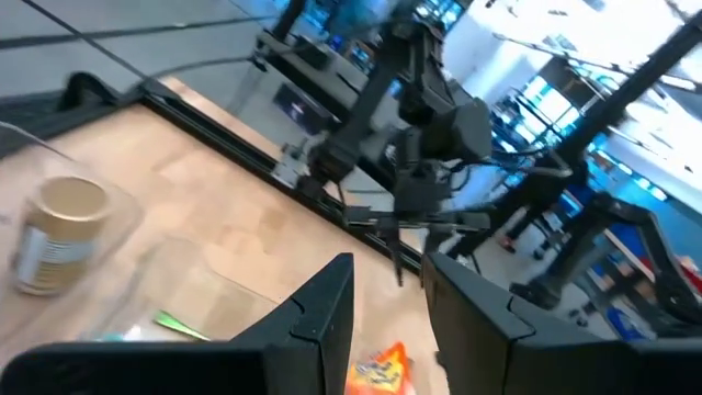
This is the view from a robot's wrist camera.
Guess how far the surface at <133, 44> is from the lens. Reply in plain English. 2.61 metres or so.
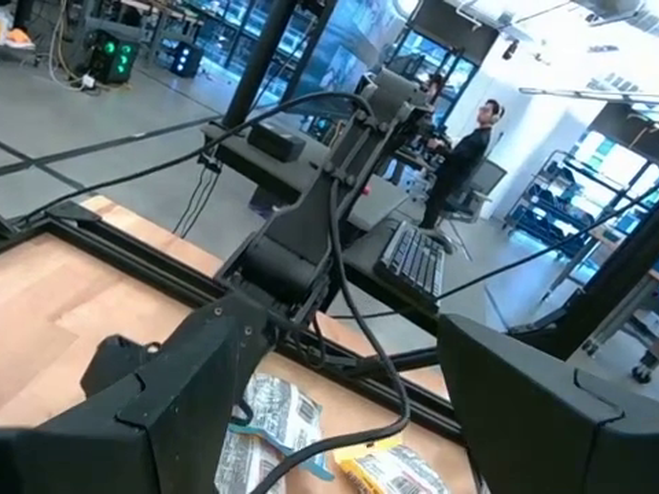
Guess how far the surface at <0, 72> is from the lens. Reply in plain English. 3.16 metres or so.
